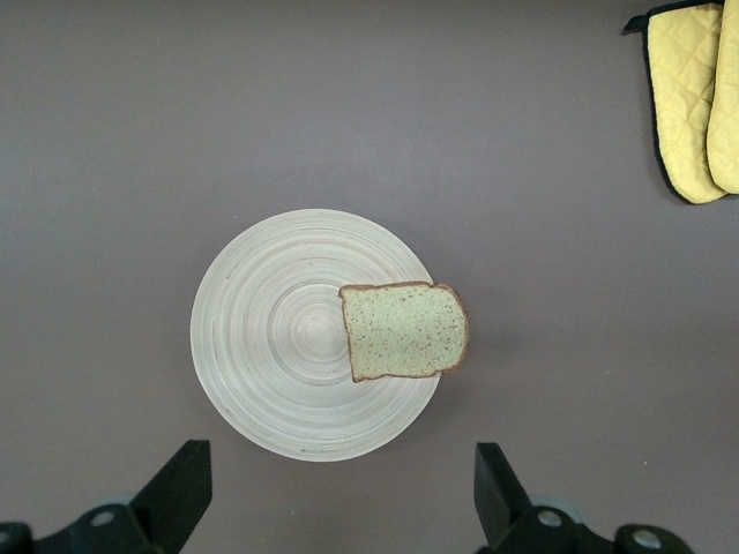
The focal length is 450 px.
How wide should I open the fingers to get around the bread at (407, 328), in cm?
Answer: 13.4 cm
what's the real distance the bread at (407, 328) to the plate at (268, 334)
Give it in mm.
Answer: 175 mm
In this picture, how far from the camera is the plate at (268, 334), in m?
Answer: 0.551 m
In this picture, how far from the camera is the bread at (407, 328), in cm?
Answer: 49.8 cm
